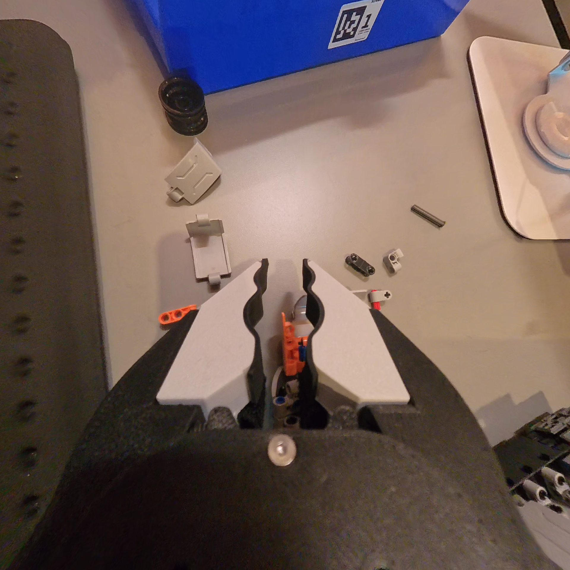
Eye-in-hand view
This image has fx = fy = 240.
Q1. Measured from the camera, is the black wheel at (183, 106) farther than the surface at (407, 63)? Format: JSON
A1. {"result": false}

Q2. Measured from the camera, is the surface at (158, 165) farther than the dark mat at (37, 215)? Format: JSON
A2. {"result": true}

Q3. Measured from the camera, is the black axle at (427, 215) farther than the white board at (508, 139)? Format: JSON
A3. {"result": false}

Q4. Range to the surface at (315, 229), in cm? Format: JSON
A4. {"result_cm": 19.1}

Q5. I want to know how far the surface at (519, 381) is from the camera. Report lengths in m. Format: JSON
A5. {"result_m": 0.198}

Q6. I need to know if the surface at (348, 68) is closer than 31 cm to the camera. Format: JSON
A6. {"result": true}

